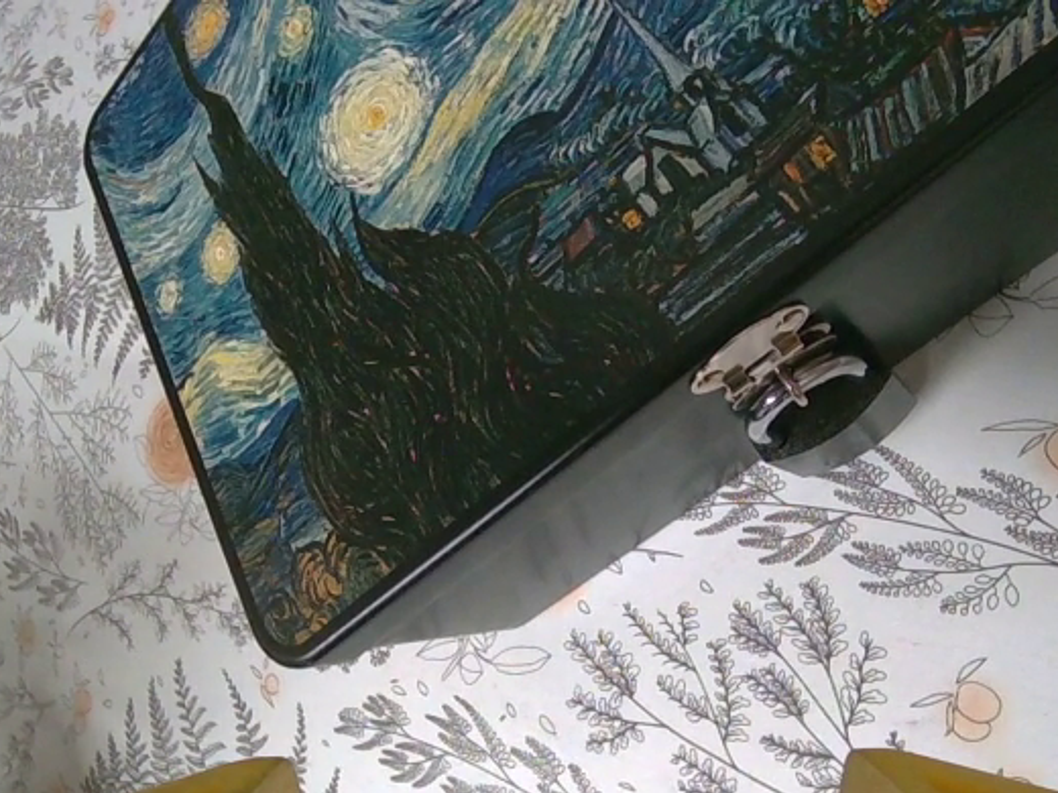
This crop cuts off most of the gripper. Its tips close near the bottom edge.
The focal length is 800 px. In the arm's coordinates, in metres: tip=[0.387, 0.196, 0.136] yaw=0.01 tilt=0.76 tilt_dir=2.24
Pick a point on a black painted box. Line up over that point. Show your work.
Black painted box: at (475, 265)
Going straight down, the gripper lands at: (814, 685)
Offset right in the image ≈ -0.038 m
Offset up in the image ≈ 0.086 m
Image right, in the arm's axes = (cos(yaw), sin(yaw)) = (cos(0.01), sin(0.01)) = (1.000, 0.010)
Image up, in the arm's axes = (-sin(yaw), cos(yaw)) = (-0.010, 1.000)
Move = offset right × image right + offset up × image up = -0.038 × (1.000, 0.010) + 0.086 × (-0.010, 1.000) = (-0.039, 0.086) m
Target = tip + move = (0.387, 0.196) + (-0.039, 0.086) = (0.348, 0.282) m
Length of the move = √((-0.039)² + 0.086²) = 0.094 m
Already lined up (within 0.02 m)? 0.094 ≥ 0.02, so no
